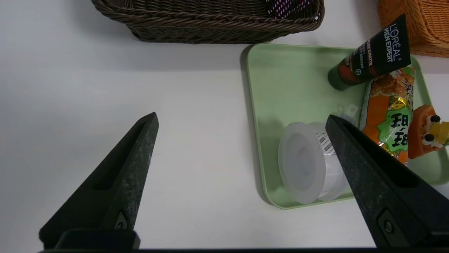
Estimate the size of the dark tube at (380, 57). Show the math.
Physical size: about 12.4 cm
Endpoints: (339, 89), (407, 37)
Apparent size = sqrt((407 - 339)^2 + (89 - 37)^2) = 86 px
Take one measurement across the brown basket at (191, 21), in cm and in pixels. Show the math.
Physical size: about 25.9 cm
Endpoints: (119, 21), (321, 21)
Apparent size = 321 - 119 = 202 px
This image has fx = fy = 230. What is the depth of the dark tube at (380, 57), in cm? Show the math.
Distance from the camera = focal length * physical size / apparent size = 230 * 12.4 / 86 = 33.2 cm
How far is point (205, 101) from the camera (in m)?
0.35
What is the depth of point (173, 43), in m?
0.36
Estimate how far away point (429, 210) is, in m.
0.07
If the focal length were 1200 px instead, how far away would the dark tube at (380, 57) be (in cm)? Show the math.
Distance from the camera = focal length * physical size / apparent size = 1200 * 12.4 / 86 = 173.0 cm
